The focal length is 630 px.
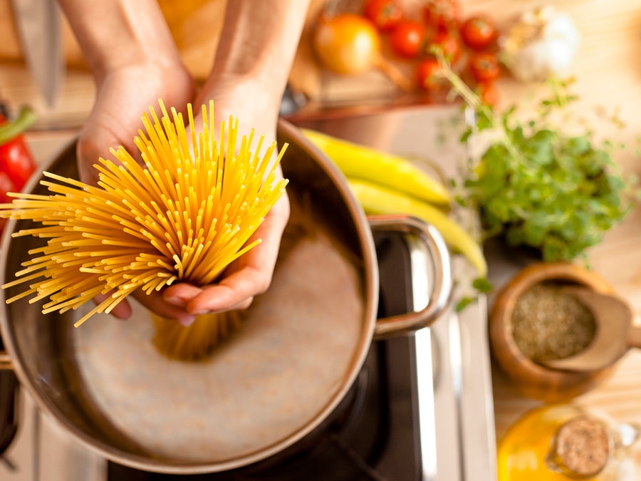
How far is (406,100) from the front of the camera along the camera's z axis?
0.73 metres

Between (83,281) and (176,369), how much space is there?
0.17 m

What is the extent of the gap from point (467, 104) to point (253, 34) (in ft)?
0.90

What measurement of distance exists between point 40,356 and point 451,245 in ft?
1.19

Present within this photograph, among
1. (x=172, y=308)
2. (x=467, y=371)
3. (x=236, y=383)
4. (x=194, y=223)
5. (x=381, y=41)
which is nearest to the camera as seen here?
(x=194, y=223)

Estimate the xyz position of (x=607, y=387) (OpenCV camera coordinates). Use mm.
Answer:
(300, 153, 643)

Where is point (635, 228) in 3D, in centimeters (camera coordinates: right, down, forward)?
(34, -1, 67)

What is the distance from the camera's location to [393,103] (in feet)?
2.38

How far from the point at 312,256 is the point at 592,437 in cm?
29

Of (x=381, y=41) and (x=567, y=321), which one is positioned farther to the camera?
(x=381, y=41)

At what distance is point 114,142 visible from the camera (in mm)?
408

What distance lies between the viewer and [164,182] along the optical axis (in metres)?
0.33

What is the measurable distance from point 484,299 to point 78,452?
397 mm

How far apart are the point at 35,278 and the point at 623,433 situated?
0.50 metres

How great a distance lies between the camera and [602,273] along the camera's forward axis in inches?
26.2

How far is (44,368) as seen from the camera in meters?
0.46

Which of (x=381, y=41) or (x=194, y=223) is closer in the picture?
(x=194, y=223)

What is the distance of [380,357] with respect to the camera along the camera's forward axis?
0.57 m

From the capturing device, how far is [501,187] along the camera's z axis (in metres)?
0.56

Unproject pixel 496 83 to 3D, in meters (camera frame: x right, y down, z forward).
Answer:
(0.21, -0.18, 0.73)

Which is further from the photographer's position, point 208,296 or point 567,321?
point 567,321

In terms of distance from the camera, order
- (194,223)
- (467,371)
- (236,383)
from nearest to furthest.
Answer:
(194,223)
(236,383)
(467,371)

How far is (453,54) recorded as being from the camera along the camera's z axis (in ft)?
2.37
